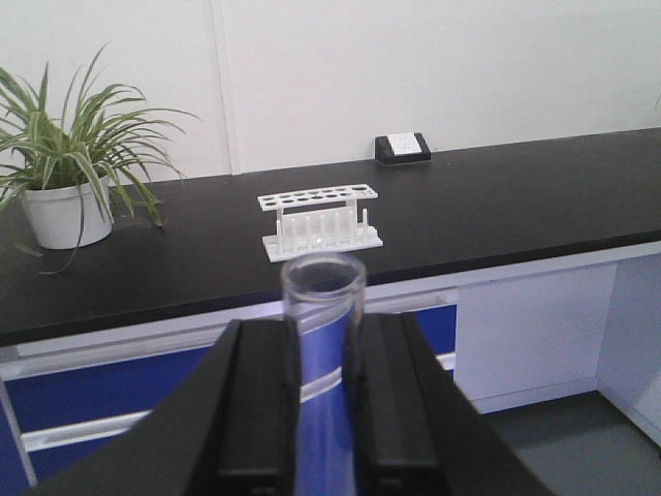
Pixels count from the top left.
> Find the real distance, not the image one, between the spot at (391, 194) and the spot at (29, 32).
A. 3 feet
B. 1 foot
A
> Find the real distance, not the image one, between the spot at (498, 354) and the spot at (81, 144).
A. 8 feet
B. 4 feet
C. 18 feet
B
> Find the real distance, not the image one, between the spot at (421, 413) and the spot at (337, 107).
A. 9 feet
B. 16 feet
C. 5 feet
C
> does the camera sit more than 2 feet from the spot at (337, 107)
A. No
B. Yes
B
